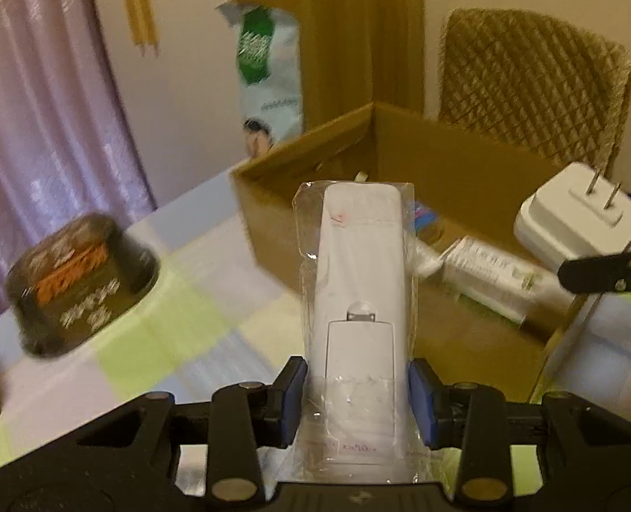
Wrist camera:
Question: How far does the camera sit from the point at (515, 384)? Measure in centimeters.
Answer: 24.5cm

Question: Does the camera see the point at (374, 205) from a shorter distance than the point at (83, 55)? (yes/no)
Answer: Yes

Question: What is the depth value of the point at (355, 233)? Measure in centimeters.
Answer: 18.4cm

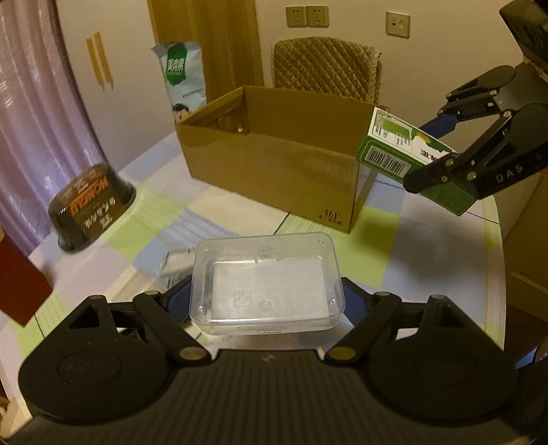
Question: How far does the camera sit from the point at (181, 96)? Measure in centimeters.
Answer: 52.0cm

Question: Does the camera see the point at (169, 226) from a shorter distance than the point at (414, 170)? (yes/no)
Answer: No

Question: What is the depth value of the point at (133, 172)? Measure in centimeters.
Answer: 55.4cm

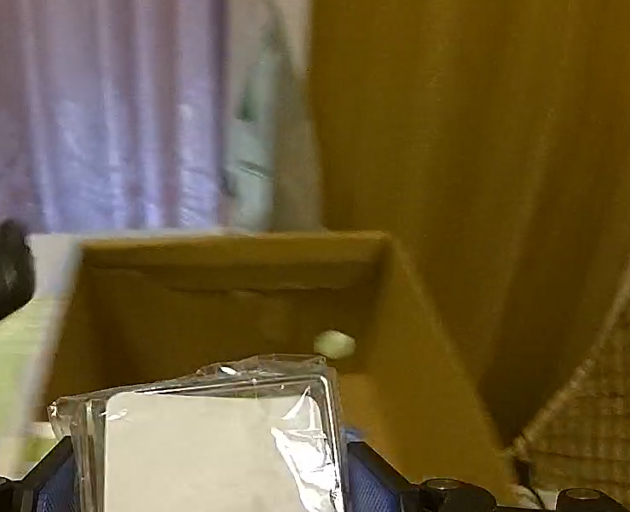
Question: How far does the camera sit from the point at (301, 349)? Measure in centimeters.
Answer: 46.4cm

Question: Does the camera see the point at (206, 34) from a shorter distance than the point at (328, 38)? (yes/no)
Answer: No

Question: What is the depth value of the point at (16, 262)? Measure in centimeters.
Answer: 15.8cm

